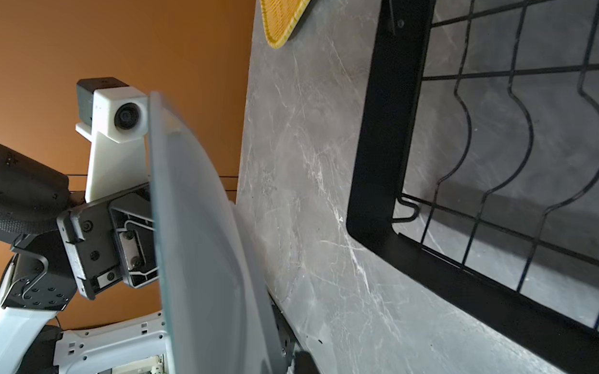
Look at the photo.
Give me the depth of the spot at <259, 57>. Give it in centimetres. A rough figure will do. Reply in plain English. Approximately 63 cm.
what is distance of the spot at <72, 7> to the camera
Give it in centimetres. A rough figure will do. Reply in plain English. Its depth is about 56 cm.
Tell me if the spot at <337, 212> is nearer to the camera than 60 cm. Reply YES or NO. YES.
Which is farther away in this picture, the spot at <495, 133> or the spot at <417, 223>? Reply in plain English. My answer is the spot at <417, 223>.
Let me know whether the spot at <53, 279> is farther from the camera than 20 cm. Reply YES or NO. YES.
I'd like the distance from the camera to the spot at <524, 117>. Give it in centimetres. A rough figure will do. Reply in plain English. 23 cm from the camera.
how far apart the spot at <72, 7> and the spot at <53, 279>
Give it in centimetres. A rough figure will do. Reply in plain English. About 52 cm, straight-line.
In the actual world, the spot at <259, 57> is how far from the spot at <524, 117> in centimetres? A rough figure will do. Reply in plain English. Approximately 50 cm.
